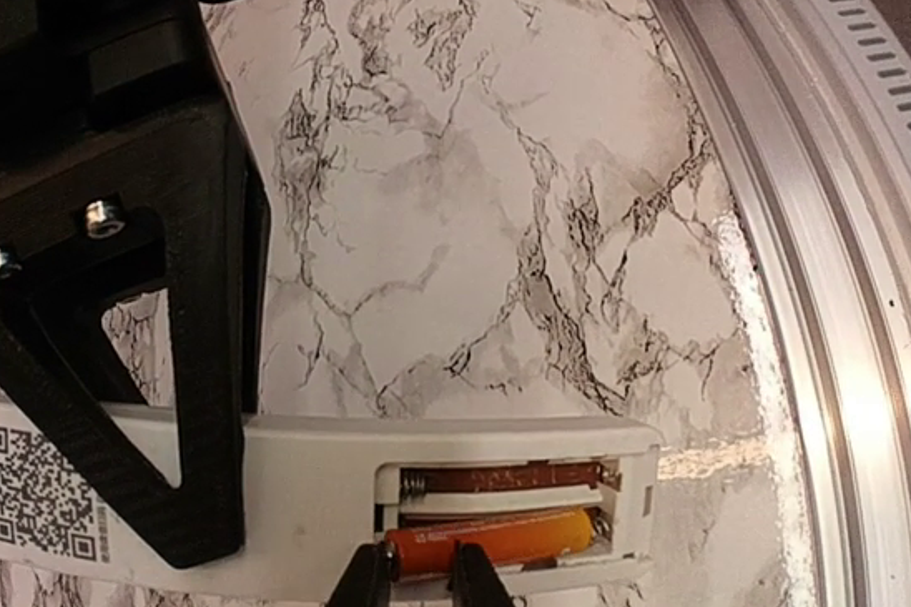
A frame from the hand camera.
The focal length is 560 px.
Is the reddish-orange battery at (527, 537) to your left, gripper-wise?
No
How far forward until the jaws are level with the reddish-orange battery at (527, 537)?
0.8 cm
